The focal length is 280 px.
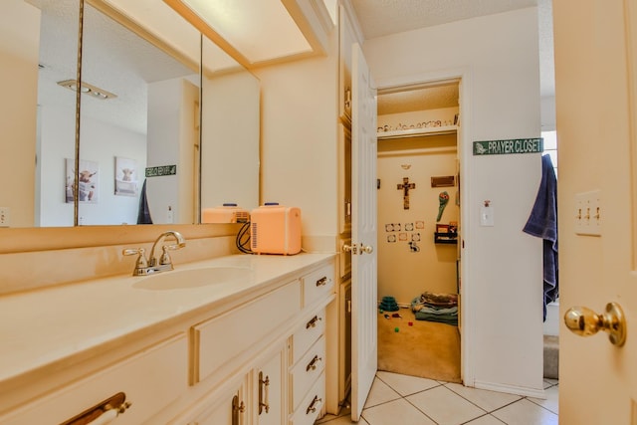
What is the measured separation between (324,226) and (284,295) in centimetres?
69

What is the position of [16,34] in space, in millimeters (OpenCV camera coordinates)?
(-886, -523, 825)

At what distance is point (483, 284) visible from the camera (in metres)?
1.92

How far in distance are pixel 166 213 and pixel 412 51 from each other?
204 centimetres

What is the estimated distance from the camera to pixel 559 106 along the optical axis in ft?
2.83

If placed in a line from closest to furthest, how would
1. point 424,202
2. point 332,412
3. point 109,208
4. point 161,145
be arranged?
point 109,208
point 161,145
point 332,412
point 424,202

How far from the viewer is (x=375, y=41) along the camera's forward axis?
2215 millimetres

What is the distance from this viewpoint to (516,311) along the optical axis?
6.07 ft

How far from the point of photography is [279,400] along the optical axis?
1071 mm

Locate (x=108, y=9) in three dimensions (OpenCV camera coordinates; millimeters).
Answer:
(-808, -783, 1085)

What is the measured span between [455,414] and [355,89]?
76.3 inches

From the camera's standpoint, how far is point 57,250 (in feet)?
2.84

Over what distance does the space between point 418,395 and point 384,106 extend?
117 inches

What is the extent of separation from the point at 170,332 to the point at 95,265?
586 mm

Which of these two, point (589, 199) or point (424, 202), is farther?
point (424, 202)

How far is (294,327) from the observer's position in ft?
3.63

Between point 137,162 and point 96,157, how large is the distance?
18 cm

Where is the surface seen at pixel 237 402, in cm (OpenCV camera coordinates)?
(-24, 57, 84)

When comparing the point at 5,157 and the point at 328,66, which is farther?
the point at 328,66

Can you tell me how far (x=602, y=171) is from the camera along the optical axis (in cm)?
51

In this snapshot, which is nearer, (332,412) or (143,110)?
(143,110)

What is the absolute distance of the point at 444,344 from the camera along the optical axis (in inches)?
99.0

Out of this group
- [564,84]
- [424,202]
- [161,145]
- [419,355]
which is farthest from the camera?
[424,202]
